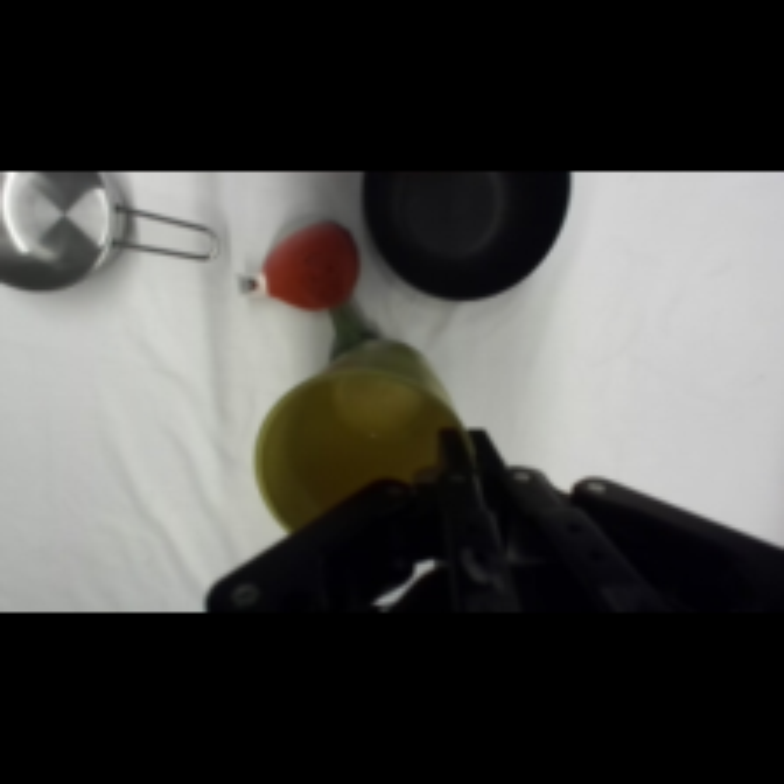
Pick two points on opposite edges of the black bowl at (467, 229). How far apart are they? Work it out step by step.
Actual span: about 16.0 cm
Opposite edges: (372, 236), (554, 236)
Span in pixels = 554 - 372 = 182 px
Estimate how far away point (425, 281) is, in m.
0.382
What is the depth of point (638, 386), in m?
0.480
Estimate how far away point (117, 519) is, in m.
0.456
